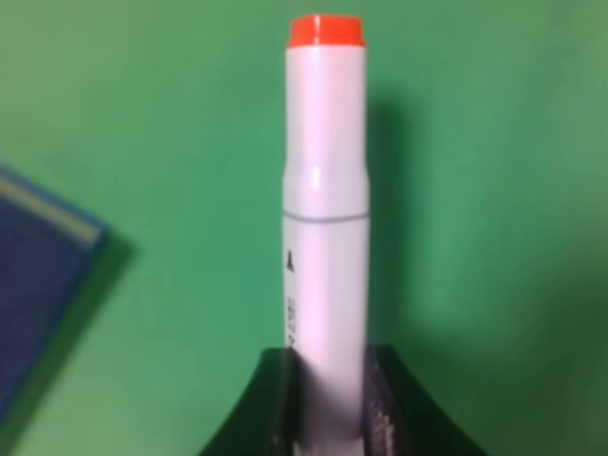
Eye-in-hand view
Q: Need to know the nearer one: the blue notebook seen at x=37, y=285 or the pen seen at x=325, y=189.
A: The pen
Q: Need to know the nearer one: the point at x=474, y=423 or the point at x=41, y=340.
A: The point at x=41, y=340
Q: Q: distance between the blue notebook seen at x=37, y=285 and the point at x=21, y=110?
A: About 48 mm
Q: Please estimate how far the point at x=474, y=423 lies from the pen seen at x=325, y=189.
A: About 120 mm
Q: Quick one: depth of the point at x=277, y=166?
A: About 167 mm
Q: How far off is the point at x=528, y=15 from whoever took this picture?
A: About 169 mm
